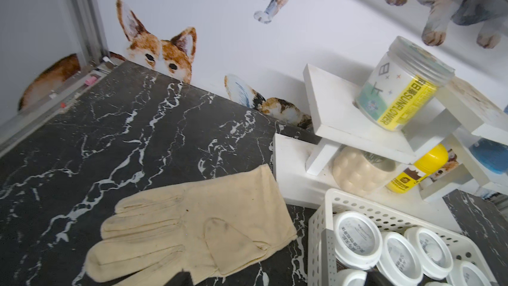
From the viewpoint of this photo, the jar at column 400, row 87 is 9.7 in away.
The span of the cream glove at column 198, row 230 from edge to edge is 4.9 in.
